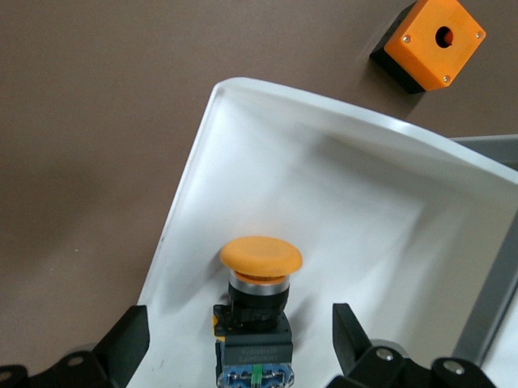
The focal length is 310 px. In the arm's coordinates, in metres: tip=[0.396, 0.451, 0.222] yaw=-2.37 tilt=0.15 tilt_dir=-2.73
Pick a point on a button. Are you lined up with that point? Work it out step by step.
Button: at (259, 303)
Going straight down, the gripper lands at: (240, 309)
Offset right in the image ≈ 0.008 m
Offset up in the image ≈ 0.010 m
Image right, in the arm's axes = (cos(yaw), sin(yaw)) = (cos(-2.37), sin(-2.37)) = (-0.717, -0.697)
Image up, in the arm's axes = (-sin(yaw), cos(yaw)) = (0.697, -0.717)
Move = offset right × image right + offset up × image up = 0.008 × (-0.717, -0.697) + 0.010 × (0.697, -0.717) = (0.001, -0.013) m
Goal = tip + move = (0.396, 0.451) + (0.001, -0.013) = (0.397, 0.438) m
Length of the move = √(0.001² + (-0.013)²) = 0.013 m
Lined up (within 0.02 m)? 0.013 < 0.02, so yes
